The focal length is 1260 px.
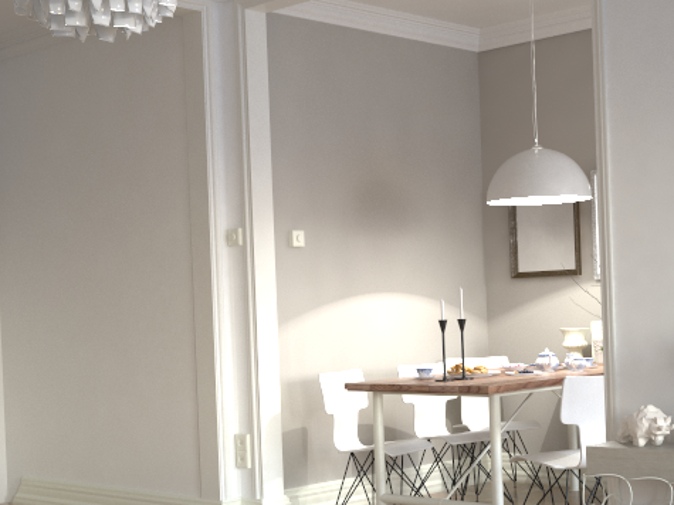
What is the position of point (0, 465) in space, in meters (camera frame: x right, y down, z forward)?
(-2.05, 1.30, 7.53)

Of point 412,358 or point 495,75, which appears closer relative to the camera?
point 412,358

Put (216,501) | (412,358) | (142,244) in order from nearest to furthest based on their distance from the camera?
1. (216,501)
2. (142,244)
3. (412,358)

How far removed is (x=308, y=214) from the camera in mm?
6784

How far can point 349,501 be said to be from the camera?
6822mm

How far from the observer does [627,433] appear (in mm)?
4595

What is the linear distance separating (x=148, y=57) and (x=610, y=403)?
3.14 meters

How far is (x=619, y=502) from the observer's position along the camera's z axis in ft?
15.8

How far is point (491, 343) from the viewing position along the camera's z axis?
25.8ft

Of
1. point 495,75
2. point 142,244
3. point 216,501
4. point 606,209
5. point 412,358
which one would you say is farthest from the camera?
point 495,75

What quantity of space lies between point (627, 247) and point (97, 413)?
11.0 ft

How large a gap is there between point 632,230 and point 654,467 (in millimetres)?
933

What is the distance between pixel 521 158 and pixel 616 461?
7.33 feet

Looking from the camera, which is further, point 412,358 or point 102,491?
point 412,358

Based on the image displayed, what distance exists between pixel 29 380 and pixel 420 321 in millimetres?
2350

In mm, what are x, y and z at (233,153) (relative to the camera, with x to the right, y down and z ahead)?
(-523, -494, 6357)

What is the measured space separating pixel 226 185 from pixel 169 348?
0.90 metres

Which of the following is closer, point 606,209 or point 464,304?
point 606,209

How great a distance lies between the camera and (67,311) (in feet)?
23.4

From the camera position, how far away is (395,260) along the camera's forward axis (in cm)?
729

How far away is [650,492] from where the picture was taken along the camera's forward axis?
4751 mm

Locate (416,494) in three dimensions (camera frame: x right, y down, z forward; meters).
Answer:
(0.43, 1.31, 6.79)

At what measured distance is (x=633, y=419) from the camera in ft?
14.8
